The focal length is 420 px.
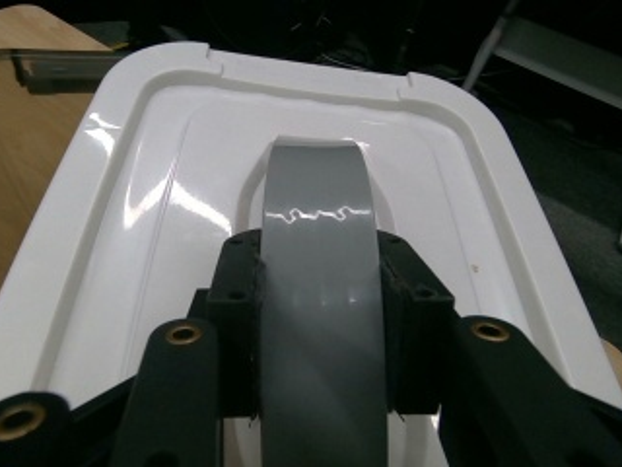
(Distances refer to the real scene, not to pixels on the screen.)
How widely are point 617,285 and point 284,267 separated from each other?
1582 mm

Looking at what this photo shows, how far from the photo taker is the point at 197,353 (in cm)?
6.3

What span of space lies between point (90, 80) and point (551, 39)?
1.88m

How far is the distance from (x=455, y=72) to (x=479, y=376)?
2152 millimetres

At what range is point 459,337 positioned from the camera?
71 millimetres

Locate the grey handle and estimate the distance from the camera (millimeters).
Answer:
[313,253], 92 millimeters

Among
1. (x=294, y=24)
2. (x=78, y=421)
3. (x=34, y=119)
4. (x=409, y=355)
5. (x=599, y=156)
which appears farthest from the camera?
(x=599, y=156)

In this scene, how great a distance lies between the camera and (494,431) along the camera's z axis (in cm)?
5.7

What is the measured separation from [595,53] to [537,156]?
16.98 inches

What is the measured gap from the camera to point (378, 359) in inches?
3.30

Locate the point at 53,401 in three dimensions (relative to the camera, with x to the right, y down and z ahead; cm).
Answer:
(-3.5, 2.3, 5.5)

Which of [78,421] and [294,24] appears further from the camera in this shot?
[294,24]

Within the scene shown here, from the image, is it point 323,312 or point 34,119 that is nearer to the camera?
point 323,312

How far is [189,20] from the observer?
1520mm

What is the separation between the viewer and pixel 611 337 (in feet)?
4.02

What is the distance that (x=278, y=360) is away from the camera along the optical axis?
3.27 inches

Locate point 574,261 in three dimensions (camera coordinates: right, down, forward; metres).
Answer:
(0.821, 0.088, 1.386)

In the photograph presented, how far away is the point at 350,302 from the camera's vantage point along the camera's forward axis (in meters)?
0.09
